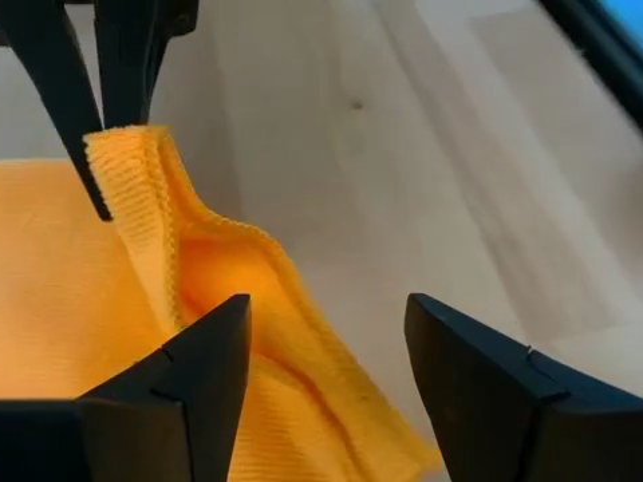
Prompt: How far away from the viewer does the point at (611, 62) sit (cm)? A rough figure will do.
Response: 23 cm

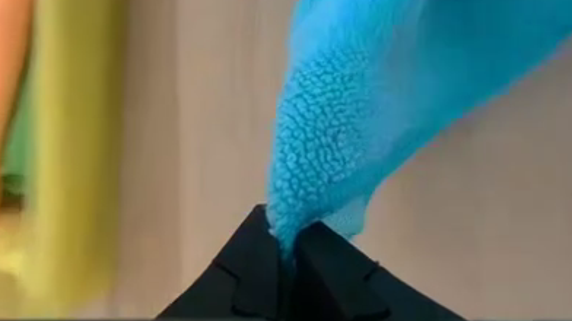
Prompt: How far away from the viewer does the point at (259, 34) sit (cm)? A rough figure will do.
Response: 23 cm

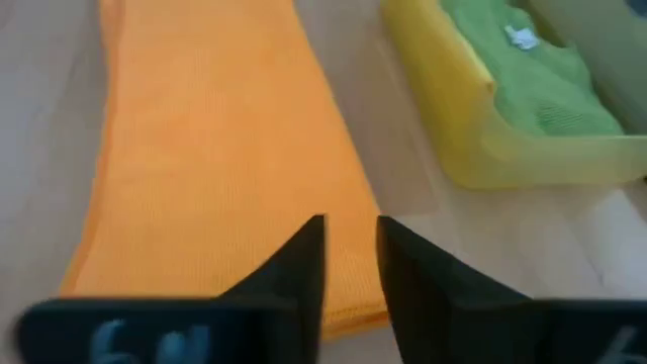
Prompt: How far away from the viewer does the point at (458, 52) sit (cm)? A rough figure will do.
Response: 22 cm

